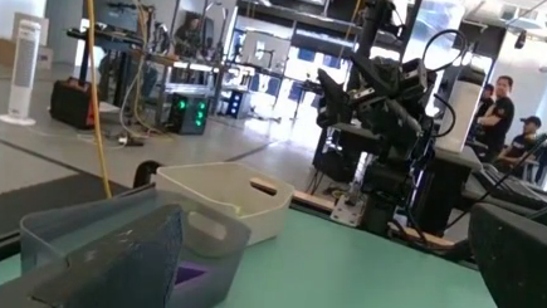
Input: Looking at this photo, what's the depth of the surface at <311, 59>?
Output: 4.95 m.
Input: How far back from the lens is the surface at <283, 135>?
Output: 5.07 m.
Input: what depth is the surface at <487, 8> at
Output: 4.47 m.
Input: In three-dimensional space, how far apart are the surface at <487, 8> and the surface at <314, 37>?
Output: 1.95 m.
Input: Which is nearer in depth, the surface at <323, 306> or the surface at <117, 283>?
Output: The surface at <117, 283>.
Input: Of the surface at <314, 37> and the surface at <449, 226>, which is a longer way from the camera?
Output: The surface at <314, 37>.
